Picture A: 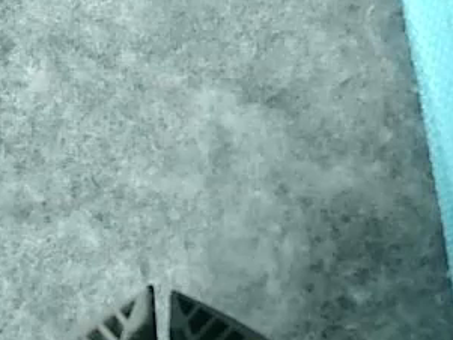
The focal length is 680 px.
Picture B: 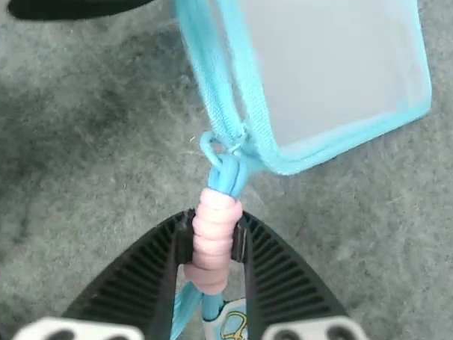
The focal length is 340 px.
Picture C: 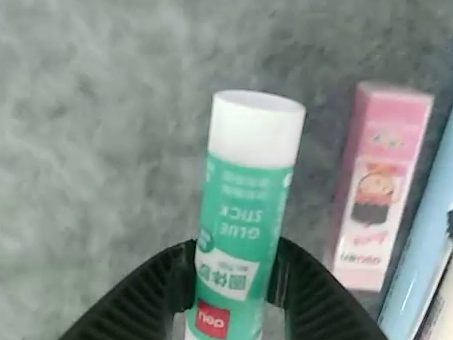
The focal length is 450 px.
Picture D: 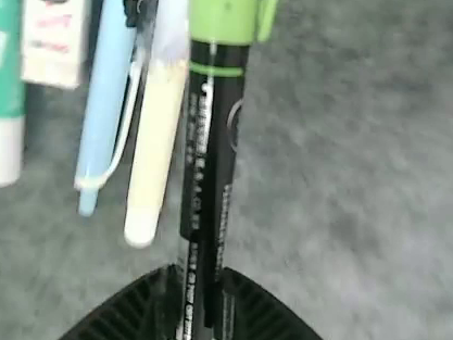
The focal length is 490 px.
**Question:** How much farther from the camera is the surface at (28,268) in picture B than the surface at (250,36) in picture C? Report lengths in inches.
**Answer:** 4.3

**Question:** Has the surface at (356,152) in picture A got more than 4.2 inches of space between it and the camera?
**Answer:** Yes.

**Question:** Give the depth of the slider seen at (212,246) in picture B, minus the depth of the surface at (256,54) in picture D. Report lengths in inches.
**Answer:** -1.2

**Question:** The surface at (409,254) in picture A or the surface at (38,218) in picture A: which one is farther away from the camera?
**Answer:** surface at (38,218) in picture A

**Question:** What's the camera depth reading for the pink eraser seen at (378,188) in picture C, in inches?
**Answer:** 4.7

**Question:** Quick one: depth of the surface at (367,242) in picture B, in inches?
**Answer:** 10.6

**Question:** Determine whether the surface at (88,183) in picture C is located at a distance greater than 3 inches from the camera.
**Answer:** Yes.

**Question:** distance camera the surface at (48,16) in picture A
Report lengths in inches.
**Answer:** 6.5

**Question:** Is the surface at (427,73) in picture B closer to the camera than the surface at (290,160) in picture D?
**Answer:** No.

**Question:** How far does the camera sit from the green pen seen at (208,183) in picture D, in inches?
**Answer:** 4.4

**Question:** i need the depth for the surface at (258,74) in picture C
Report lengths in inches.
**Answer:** 5.1

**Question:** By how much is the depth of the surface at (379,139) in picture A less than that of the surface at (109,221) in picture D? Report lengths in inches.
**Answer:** 1.2

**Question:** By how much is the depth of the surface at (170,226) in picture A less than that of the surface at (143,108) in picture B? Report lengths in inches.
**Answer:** 3.9

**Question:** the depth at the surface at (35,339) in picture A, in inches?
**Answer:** 6.0

